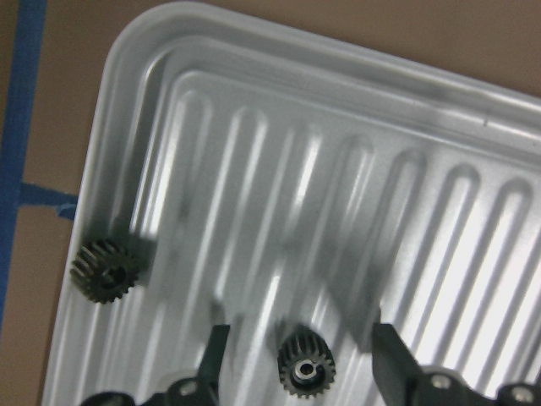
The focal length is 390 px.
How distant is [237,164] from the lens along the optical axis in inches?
5.71

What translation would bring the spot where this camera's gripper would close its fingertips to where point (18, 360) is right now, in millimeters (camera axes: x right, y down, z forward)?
(-117, 8, 2)

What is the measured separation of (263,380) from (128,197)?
90 millimetres

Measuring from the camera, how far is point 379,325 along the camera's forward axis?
0.15 m

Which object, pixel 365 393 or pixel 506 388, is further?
pixel 365 393

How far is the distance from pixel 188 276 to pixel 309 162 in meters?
0.06

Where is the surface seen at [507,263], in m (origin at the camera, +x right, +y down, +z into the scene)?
(0.089, 0.023, 0.148)

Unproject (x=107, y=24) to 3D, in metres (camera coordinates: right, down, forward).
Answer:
(-0.059, -0.064, 0.140)

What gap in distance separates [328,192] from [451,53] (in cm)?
6.5

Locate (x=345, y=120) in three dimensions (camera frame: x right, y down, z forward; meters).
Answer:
(0.026, -0.030, 0.142)

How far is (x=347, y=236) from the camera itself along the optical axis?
0.15 m

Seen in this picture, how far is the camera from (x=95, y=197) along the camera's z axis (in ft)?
0.46

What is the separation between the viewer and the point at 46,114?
0.15m

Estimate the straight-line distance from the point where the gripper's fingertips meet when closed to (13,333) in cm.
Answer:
11.8

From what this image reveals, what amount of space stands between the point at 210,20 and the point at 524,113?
0.372ft

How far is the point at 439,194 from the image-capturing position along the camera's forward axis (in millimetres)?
145

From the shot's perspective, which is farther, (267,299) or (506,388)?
(267,299)

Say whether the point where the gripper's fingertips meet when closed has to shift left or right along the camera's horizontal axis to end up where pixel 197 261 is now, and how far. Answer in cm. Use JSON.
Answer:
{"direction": "left", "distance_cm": 4.1}

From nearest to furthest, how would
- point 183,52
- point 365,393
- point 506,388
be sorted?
point 506,388
point 183,52
point 365,393

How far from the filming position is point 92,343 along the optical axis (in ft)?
0.52

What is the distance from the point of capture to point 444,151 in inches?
5.60

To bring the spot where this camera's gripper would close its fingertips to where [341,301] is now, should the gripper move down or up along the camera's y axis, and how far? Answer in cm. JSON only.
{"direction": "up", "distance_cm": 1.9}

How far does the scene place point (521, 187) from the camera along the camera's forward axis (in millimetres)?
144

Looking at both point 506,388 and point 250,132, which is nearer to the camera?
point 506,388

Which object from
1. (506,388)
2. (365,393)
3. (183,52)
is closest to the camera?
(506,388)

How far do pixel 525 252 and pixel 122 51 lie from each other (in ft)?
0.53

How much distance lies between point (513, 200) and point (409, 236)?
0.131 feet
